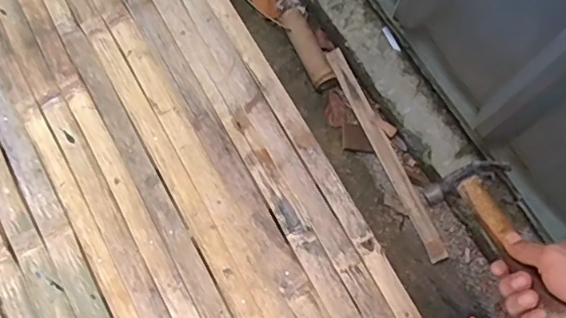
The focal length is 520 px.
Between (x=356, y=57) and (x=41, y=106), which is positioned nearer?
(x=41, y=106)

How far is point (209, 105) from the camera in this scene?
2.021 feet

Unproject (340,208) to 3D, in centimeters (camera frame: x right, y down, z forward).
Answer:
(6.3, 5.5, 58.2)

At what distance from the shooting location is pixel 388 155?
1055mm

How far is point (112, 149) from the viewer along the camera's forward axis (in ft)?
1.961

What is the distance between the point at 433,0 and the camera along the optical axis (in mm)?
841

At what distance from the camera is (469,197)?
0.562 m

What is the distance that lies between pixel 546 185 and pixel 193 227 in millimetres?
602

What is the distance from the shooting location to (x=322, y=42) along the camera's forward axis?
3.735 ft

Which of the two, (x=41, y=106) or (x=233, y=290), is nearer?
(x=233, y=290)

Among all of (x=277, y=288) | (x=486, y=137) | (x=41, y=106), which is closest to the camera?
(x=277, y=288)

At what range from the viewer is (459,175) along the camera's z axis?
0.605m

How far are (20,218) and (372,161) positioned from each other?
678 mm

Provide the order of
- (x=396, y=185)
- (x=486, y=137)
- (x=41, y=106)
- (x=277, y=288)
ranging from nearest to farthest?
1. (x=277, y=288)
2. (x=41, y=106)
3. (x=486, y=137)
4. (x=396, y=185)

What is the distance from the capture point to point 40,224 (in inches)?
22.42

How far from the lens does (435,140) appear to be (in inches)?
39.55

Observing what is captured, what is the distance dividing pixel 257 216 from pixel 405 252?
0.508m

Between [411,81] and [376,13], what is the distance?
0.522ft

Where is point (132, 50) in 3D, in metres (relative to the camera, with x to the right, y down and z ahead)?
(-0.182, -0.131, 0.635)

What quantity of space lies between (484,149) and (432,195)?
0.406 m

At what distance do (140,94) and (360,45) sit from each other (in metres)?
0.566

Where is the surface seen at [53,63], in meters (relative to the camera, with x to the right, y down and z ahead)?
(-0.275, -0.114, 0.627)

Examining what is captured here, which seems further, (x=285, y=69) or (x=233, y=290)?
(x=285, y=69)
